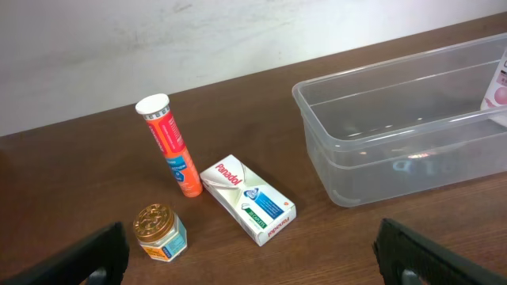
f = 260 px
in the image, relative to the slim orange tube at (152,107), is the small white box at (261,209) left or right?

Right.

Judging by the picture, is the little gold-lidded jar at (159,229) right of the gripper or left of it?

Left.

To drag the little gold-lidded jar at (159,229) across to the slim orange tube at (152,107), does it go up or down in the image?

Up.

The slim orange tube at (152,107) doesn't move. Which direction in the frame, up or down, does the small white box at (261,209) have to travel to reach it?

Up.

